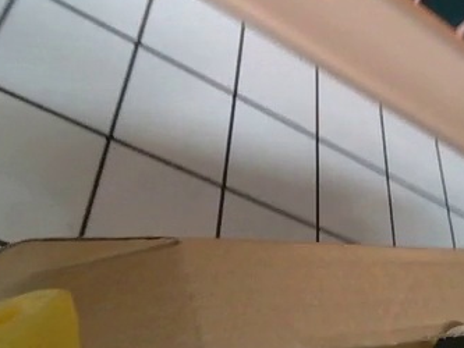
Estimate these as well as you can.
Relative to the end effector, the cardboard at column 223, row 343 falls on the left.
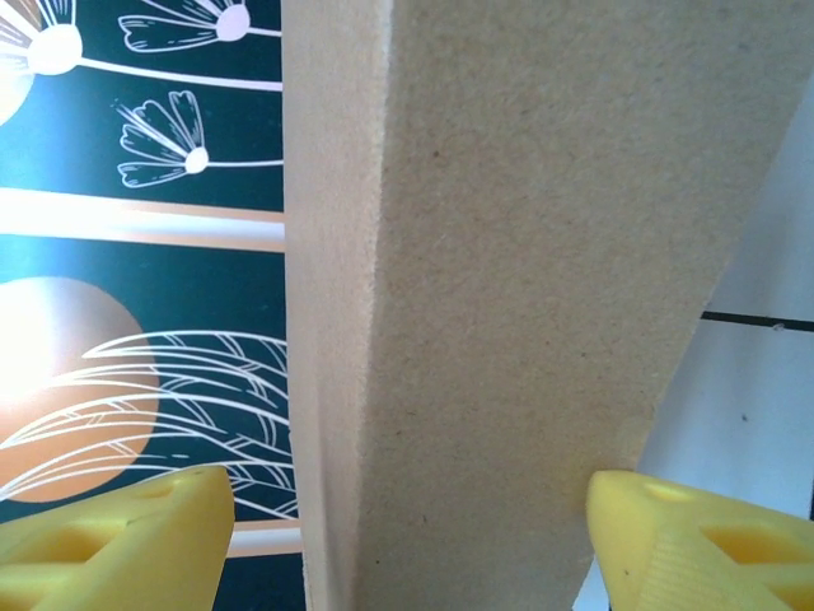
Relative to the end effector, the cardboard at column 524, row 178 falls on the right.
